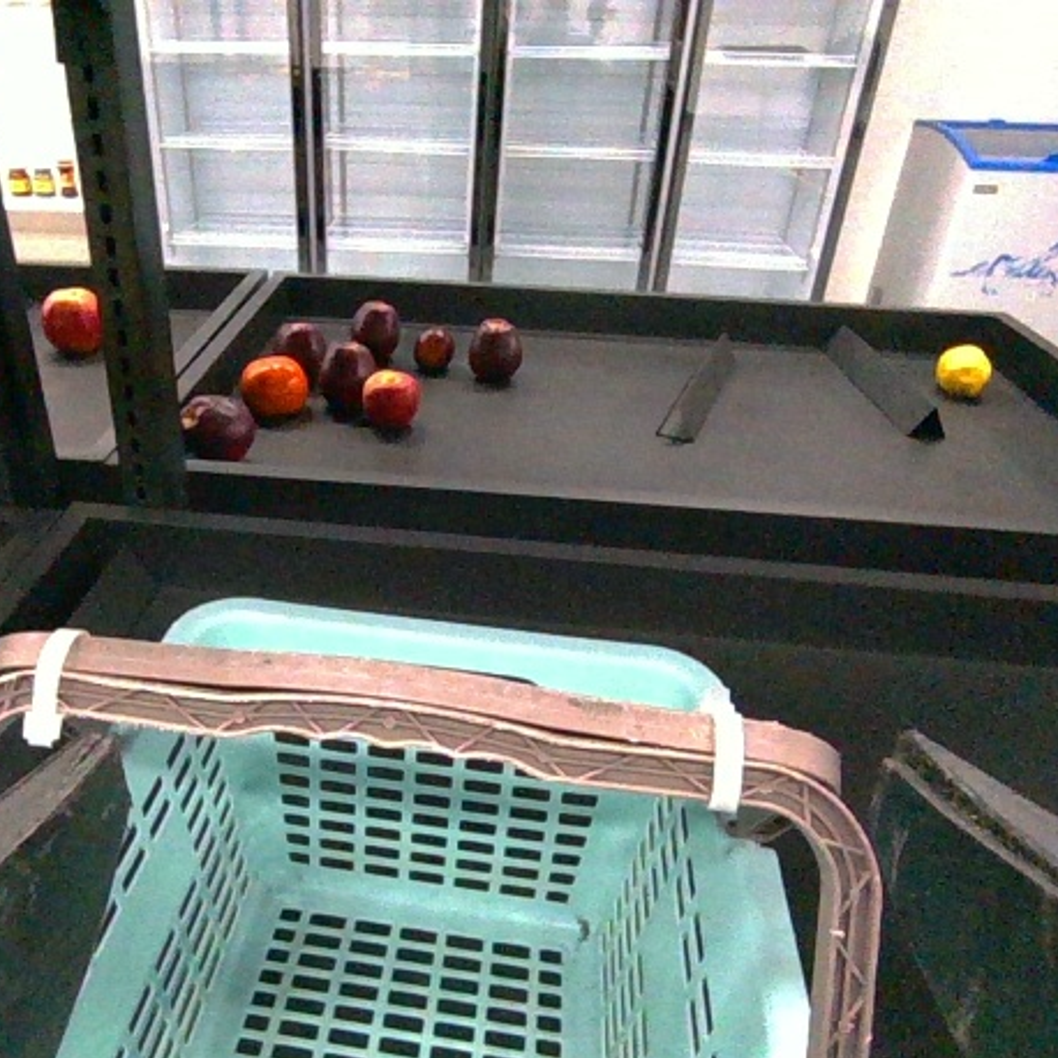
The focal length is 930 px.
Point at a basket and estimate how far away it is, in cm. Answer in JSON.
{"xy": [352, 922], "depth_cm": 54.9}
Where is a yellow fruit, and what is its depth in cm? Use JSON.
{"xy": [962, 370], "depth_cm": 131.7}
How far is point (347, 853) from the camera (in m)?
0.56
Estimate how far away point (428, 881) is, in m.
0.56
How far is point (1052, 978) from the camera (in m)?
0.07
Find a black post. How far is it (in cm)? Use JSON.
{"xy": [91, 45], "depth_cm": 63.3}
